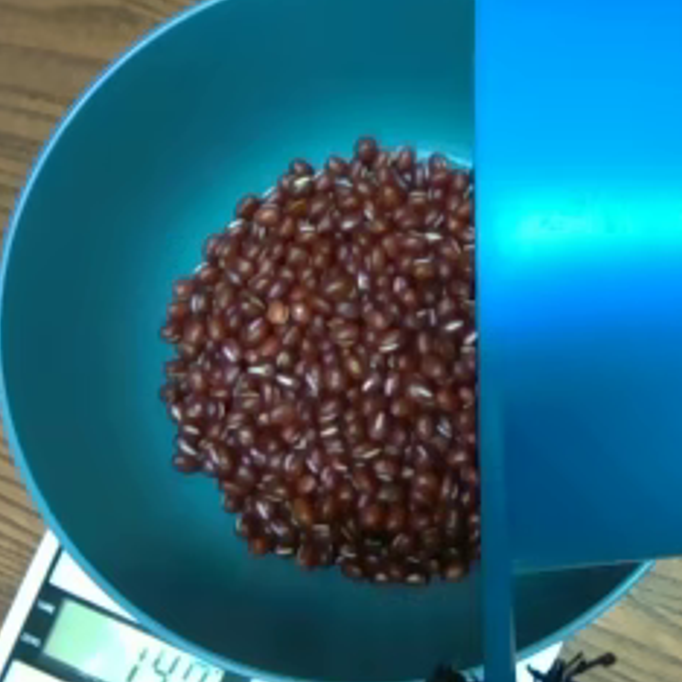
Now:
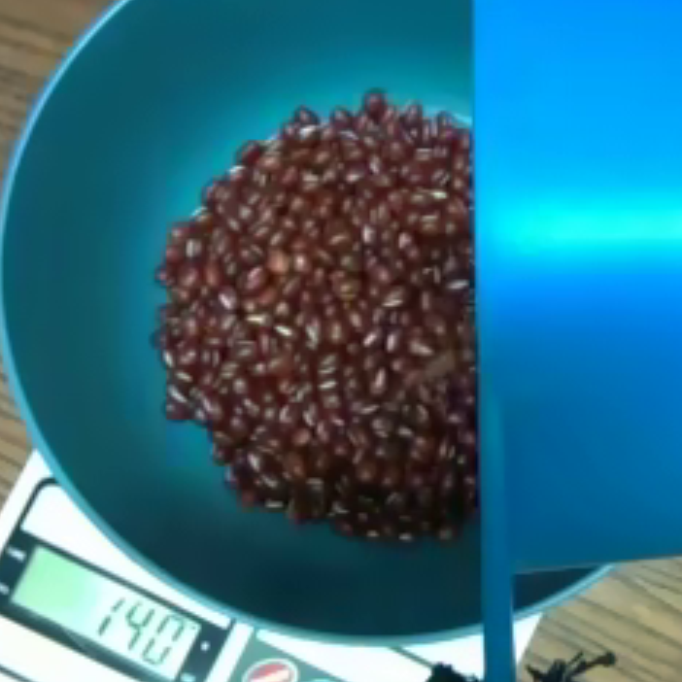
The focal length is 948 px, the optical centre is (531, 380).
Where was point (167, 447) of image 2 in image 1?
[176, 499]
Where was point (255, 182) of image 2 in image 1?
[253, 235]
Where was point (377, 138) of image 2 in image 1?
[370, 184]
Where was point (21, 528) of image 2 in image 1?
[50, 582]
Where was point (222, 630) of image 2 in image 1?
[243, 676]
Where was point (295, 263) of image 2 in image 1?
[294, 313]
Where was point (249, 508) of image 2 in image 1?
[259, 556]
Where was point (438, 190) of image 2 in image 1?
[432, 233]
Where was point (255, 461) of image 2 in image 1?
[263, 509]
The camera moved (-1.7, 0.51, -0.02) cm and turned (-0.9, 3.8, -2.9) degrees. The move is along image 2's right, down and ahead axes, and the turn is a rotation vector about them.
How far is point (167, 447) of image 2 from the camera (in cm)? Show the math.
In image 1: (176, 499)
Lens distortion: small
With the camera's turn undone = (176, 499) rotated by (0.9, -3.8, 2.9) degrees = (98, 467)
Disparity in x = 98 - 167 = -69 px
Pixels from centre = 98 - 531 = -433 px
Depth = (focal length * move right - pixels from centre * move ahead) / disparity = (948 * (-1.7) - (-433) * (-0.02)) / (-69) = (-1611.6 - 8.66) / (-69) = -1620.26 / (-69) = 23.5 cm
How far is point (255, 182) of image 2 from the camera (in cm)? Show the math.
In image 1: (253, 235)
Lens distortion: small
With the camera's turn undone = (253, 235) rotated by (0.9, -3.8, 2.9) degrees = (191, 201)
Disparity in x = 191 - 255 = -64 px
Pixels from centre = 191 - 531 = -340 px
Depth = (focal length * move right - pixels from centre * move ahead) / disparity = (948 * (-1.7) - (-340) * (-0.02)) / (-64) = (-1611.6 - 6.8) / (-64) = -1618.4 / (-64) = 25.3 cm
